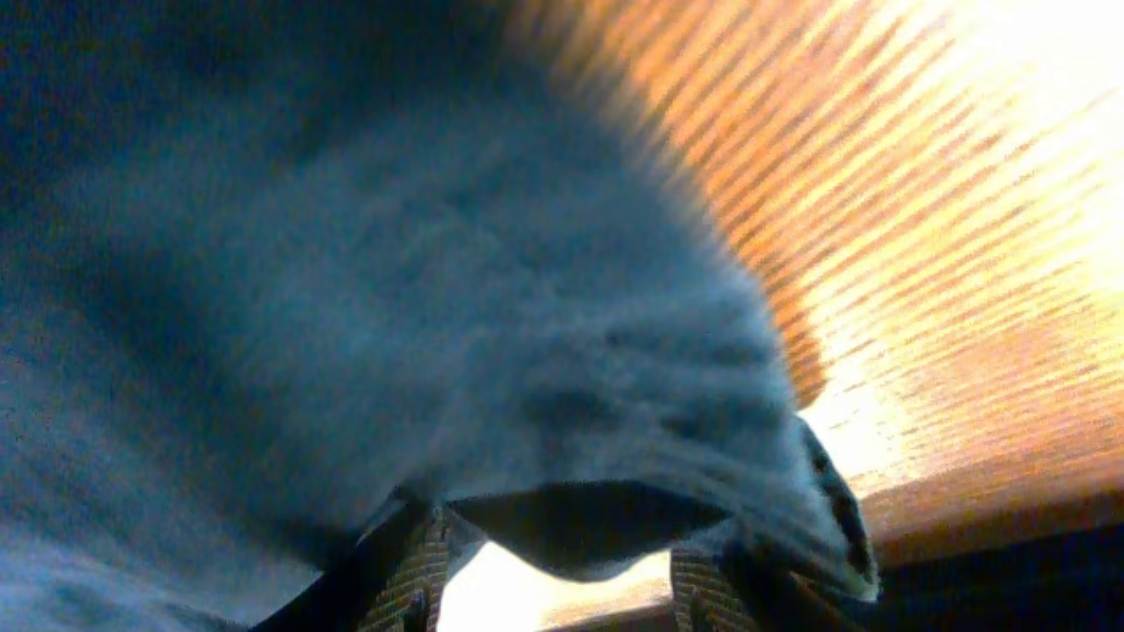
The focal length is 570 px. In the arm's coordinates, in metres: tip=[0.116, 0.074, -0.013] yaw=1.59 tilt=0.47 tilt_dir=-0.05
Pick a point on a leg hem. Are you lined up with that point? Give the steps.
Leg hem: pixel (633, 501)
Going straight down, the gripper lands at: (555, 517)
Offset right in the picture ≈ 0.012 m
Offset up in the picture ≈ 0.007 m
Picture right, in the arm's axes = (cos(yaw), sin(yaw)) = (cos(1.59), sin(1.59)) = (-0.019, 1.000)
Picture up, in the arm's axes = (-sin(yaw), cos(yaw)) = (-1.000, -0.019)
Move = offset right × picture right + offset up × picture up = 0.012 × (-0.019, 1.000) + 0.007 × (-1.000, -0.019) = (-0.007, 0.012) m
Goal = tip + move = (0.116, 0.074) + (-0.007, 0.012) = (0.109, 0.086) m
Distance to move = √((-0.007)² + 0.012²) = 0.014 m
Lined up (within 0.02 m)? 0.014 < 0.02, so yes
